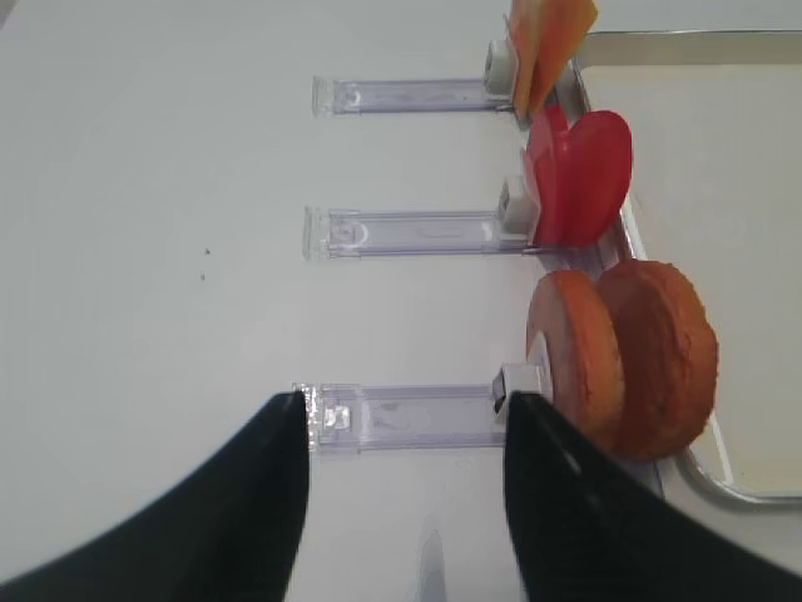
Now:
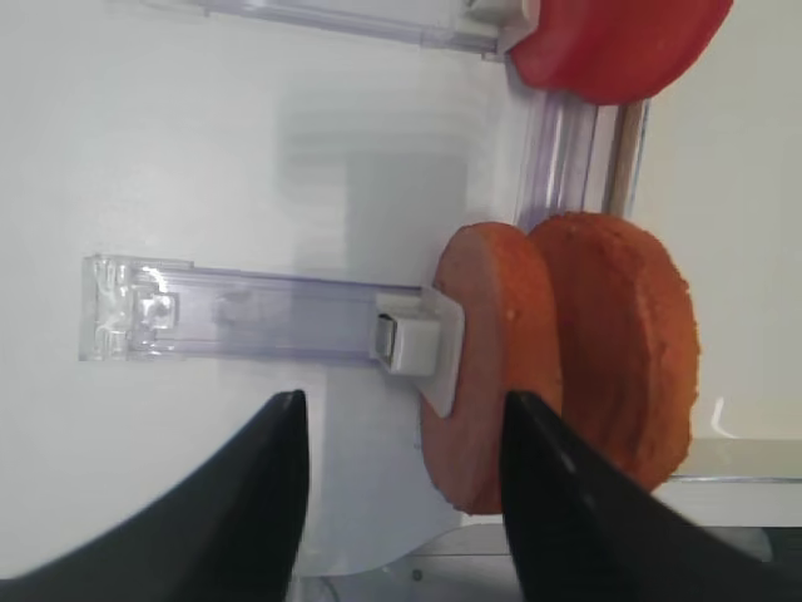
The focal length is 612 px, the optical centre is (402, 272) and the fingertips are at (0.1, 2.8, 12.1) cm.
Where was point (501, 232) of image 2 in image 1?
[565, 274]
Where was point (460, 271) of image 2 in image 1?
[540, 310]
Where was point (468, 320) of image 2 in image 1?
[549, 340]
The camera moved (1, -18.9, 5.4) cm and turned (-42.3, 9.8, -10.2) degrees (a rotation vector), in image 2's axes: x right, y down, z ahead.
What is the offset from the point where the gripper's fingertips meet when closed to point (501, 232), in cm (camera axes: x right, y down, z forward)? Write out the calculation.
Match in image 1: (565, 274)
Lens distortion: small
Corrected for the turn = (565, 274) rotated by (42.3, -9.8, 10.2) degrees = (531, -234)
Parallax in y = -234 - 232 = -466 px
Pixels from centre = -234 - 272 = -506 px
Depth = (focal length * move down - pixels from centre * move ahead) / parallax = (612 * (-18.9) - (-506) * 5.4) / (-466) = (-11566.8 - (-2732.4)) / (-466) = -8834.4 / (-466) = 19.0 cm
Right of the camera = (x - centre x) * depth / focal length = (501 - 402) * 19.0 / 612 = 3.1 cm
Down from the camera = (y - centre y) * depth / focal length = (232 - 272) * 19.0 / 612 = -1.2 cm
From the fingertips = (right, down, depth) - fingertips = (3.1, -1.2, 19.0) - (0.1, 2.8, 12.1) = (3.0, -4.0, 6.9) cm
Would closing now pinch that exact spot? no
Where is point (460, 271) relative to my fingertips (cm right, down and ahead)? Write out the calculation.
Match in image 1: (540, 310)
Lens distortion: small
Corrected for the turn = (540, 310) rotated by (42.3, -9.8, 10.2) degrees = (487, -187)
Parallax in y = -187 - 271 = -458 px
Pixels from centre = -187 - 272 = -459 px
Depth = (focal length * move down - pixels from centre * move ahead) / parallax = (612 * (-18.9) - (-459) * 5.4) / (-458) = (-11566.8 - (-2478.6)) / (-458) = -9088.2 / (-458) = 19.8 cm
Right of the camera = (x - centre x) * depth / focal length = (460 - 402) * 19.8 / 612 = 1.9 cm
Down from the camera = (y - centre y) * depth / focal length = (271 - 272) * 19.8 / 612 = 0.0 cm
From the fingertips = (right, down, depth) - fingertips = (1.9, 0.0, 19.8) - (0.1, 2.8, 12.1) = (1.8, -2.8, 7.7) cm
Would closing now pinch that exact spot? no
